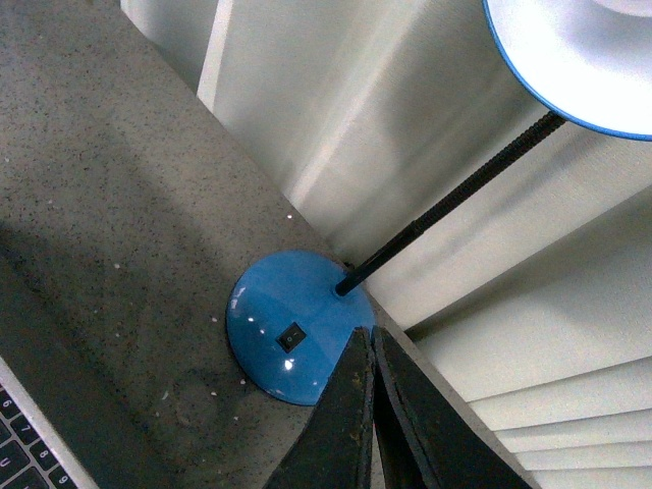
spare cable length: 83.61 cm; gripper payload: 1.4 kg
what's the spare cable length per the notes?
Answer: The spare cable is 83.61 cm long.
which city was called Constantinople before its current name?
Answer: Istanbul
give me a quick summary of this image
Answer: A wrist-camera view of a desk lamp with a round blue base on a dark grey surface, with the gripper at the bottom edge and part of a laptop in the lower left corner.
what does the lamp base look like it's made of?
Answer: It looks like glossy plastic, though it could be painted metal.
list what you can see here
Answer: I can see a blue desk lamp with a black neck, part of a laptop, black gripper fingers, a dark grey surface and a pale ridged backdrop.
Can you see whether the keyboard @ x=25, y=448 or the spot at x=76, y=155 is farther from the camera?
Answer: the spot at x=76, y=155
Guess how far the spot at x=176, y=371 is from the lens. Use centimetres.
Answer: roughly 29.9 centimeters
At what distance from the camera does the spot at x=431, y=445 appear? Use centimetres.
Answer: roughly 6.3 centimeters
